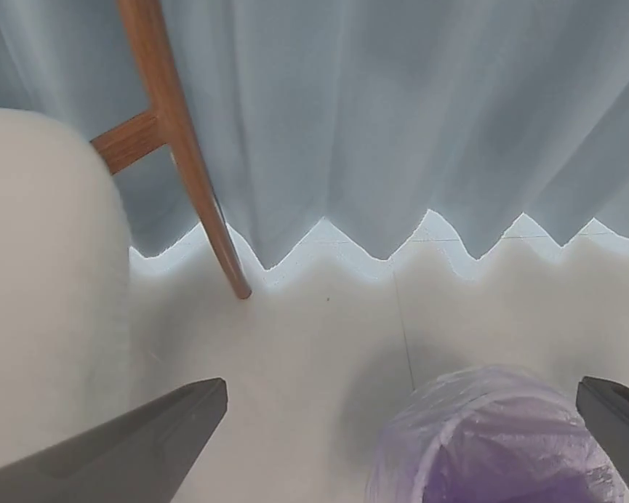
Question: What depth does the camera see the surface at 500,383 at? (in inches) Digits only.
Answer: 13.8

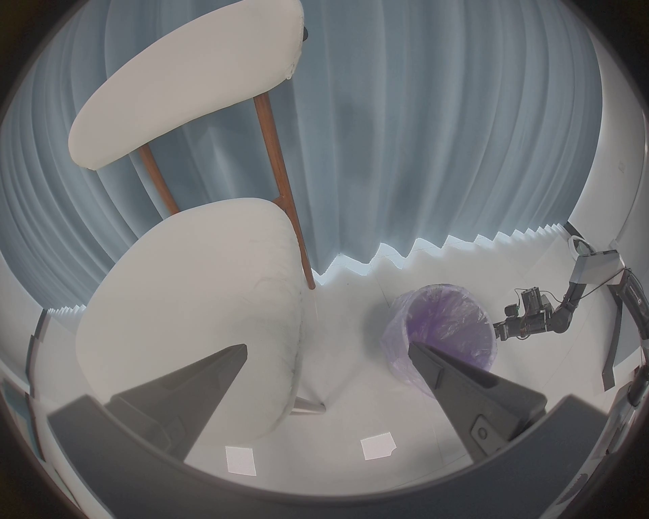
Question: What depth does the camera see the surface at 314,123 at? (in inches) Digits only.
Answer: 13.6

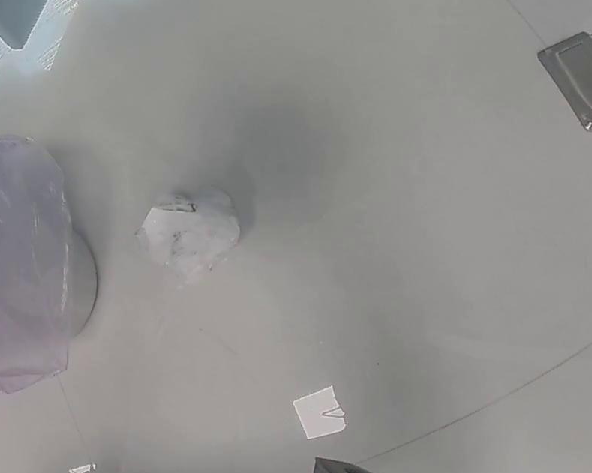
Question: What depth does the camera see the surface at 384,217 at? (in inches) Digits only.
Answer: 18.7

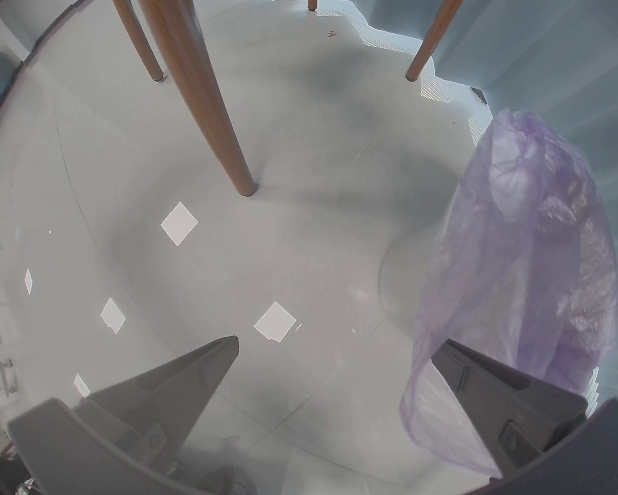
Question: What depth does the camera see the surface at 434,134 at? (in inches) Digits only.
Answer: 12.9

